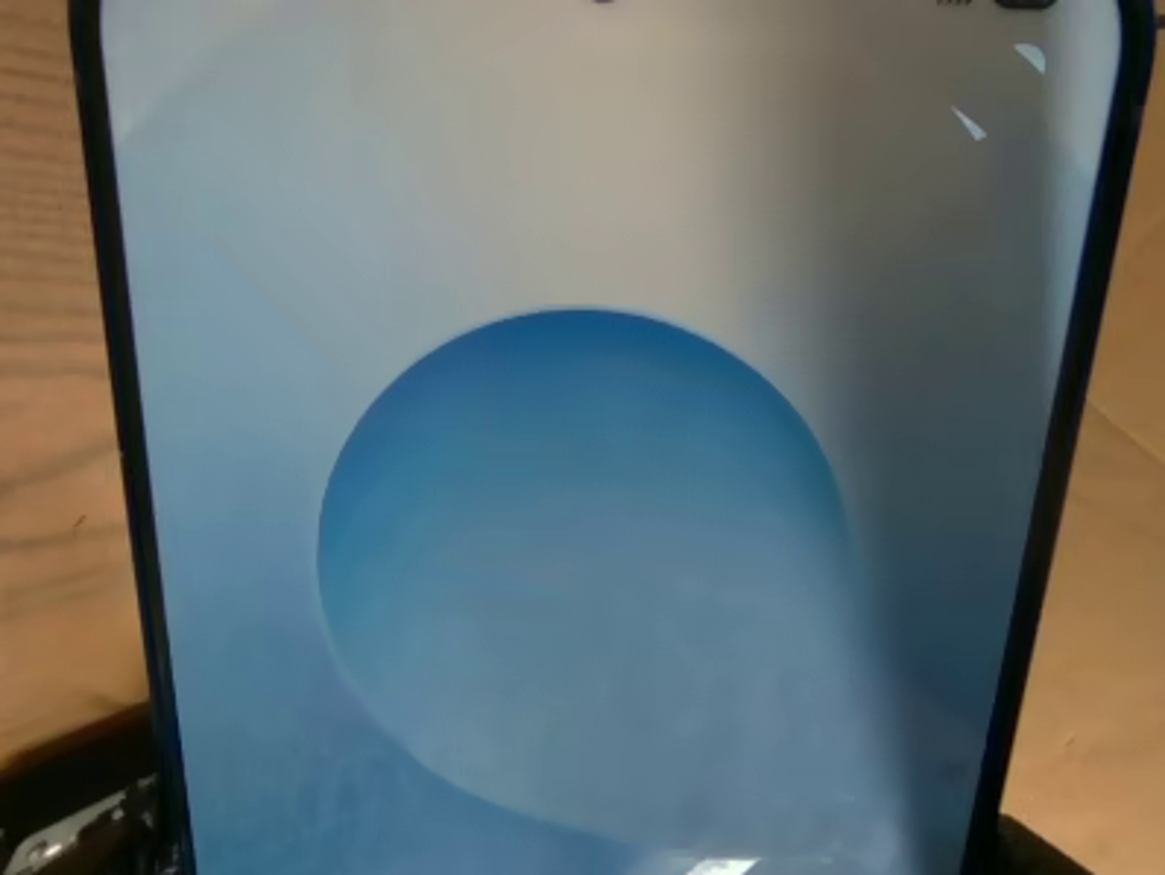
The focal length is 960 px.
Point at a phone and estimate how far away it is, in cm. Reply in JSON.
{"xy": [604, 282], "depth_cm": 6.8}
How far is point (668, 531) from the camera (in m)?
0.074
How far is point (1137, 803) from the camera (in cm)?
78.0
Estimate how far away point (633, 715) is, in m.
0.080
